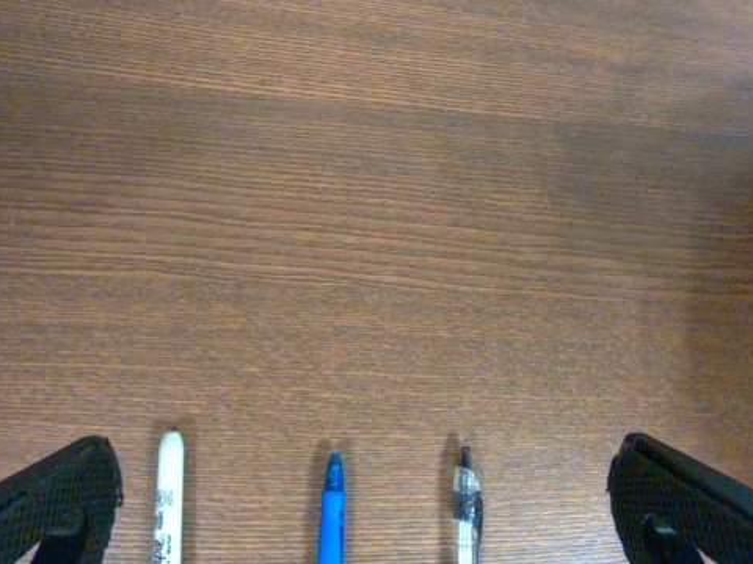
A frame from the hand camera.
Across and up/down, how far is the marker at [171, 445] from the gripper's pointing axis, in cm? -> Aligning the claw with the marker at [171, 445] in gripper coordinates takes 9.2 cm left and 9.7 cm down.
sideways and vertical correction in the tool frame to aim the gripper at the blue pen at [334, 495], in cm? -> Move the gripper 1.7 cm left and 11.6 cm down.
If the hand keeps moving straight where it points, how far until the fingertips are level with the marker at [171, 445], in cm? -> Roughly 10.4 cm ahead of the tips.
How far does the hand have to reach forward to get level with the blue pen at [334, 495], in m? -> Around 0.094 m forward.
